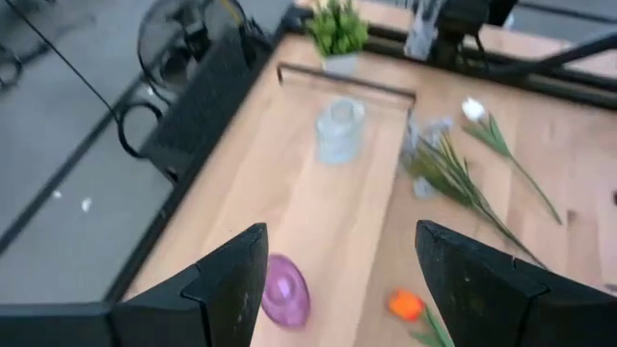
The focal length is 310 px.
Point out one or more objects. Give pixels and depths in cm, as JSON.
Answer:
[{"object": "small leafy potted plant", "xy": [335, 28], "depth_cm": 56.8}]

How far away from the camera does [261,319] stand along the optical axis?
0.333 m

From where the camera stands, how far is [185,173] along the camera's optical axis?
56.7cm

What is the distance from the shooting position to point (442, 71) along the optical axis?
679 mm

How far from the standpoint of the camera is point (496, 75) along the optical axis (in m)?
0.645

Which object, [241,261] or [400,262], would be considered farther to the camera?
[400,262]

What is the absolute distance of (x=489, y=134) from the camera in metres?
0.596

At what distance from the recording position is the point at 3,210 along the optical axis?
4.776 feet

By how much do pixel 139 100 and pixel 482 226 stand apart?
1.597m

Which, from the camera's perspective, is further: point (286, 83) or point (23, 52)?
point (23, 52)

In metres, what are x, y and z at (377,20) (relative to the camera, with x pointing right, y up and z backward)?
(0.161, 0.379, -0.754)

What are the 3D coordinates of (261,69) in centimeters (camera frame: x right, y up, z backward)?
(-10.8, 23.4, -68.4)

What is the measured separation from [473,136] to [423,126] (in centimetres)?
9.6

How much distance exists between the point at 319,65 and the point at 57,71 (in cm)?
198.8

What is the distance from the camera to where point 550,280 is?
63 millimetres

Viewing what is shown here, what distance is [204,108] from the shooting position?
3.293 ft

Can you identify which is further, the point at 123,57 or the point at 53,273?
the point at 123,57

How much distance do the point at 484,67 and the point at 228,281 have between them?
0.745 metres
